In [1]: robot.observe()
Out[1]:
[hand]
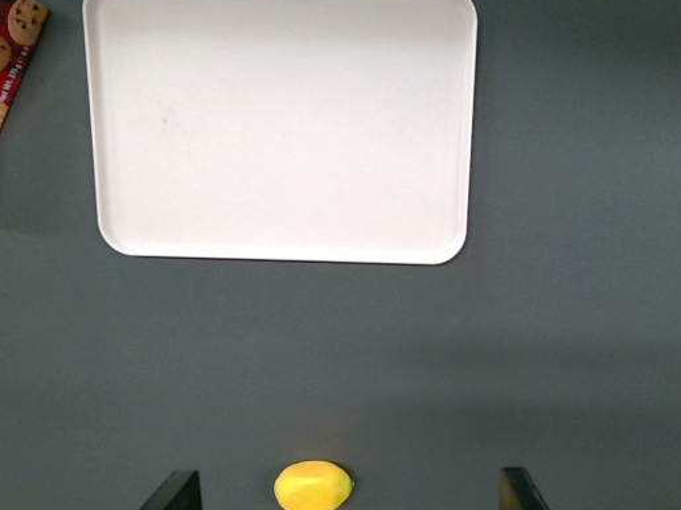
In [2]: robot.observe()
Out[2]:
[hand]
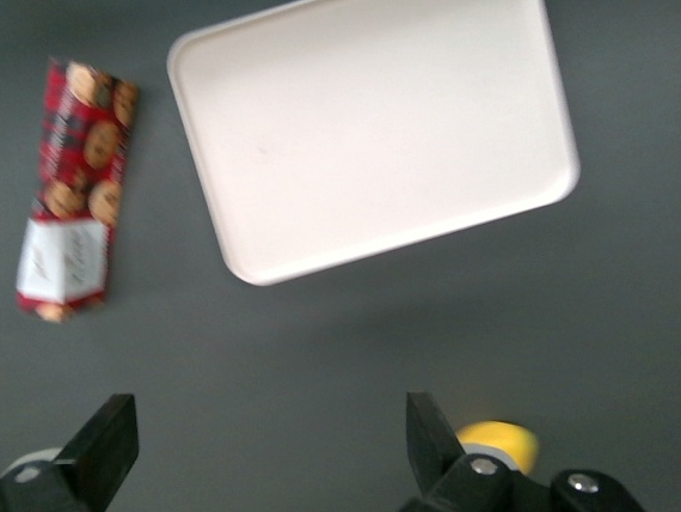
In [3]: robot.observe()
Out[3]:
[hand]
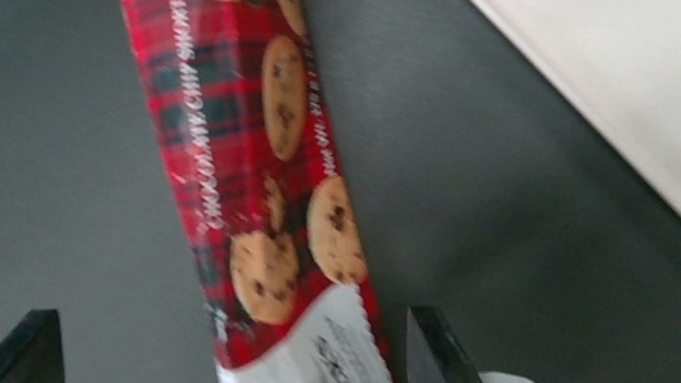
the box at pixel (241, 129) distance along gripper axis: 4.0 centimetres
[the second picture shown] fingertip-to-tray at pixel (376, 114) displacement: Right: 9.1 centimetres / up: 13.3 centimetres / forward: 34.2 centimetres
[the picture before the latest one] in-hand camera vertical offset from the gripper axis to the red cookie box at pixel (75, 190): Up: 5.9 centimetres
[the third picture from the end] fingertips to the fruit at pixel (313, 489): Left: 6.1 centimetres / down: 20.1 centimetres / forward: 34.9 centimetres
